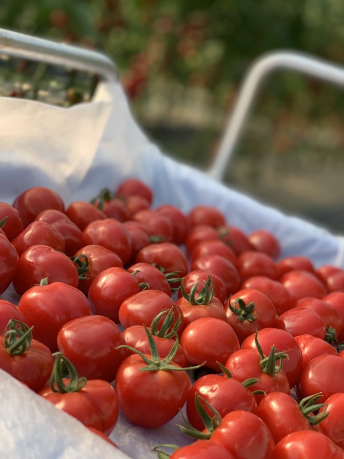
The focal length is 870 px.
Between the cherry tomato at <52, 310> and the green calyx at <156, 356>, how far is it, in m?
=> That's roughly 0.068 meters.
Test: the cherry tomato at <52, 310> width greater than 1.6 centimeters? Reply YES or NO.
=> YES
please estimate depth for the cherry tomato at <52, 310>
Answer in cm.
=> It's roughly 49.3 centimeters from the lens.
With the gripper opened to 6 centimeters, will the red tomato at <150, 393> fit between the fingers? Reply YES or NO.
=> YES
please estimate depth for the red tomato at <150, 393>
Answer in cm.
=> Close to 46.2 centimeters.
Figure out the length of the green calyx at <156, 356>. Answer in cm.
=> around 4.3 centimeters
